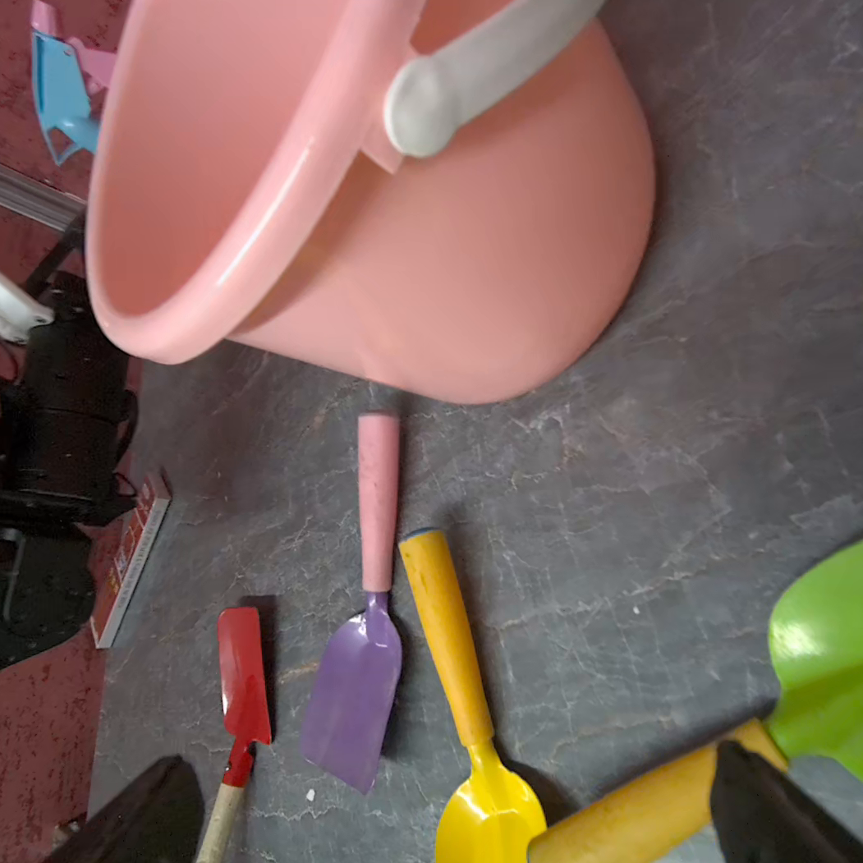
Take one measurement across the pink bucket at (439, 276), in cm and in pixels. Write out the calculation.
Physical size: about 24.1 cm
Opposite edges: (90, 197), (653, 197)
Size in pixels = 653 - 90 = 563 px
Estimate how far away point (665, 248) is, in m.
0.258
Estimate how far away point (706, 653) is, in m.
0.220
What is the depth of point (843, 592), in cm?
18.8
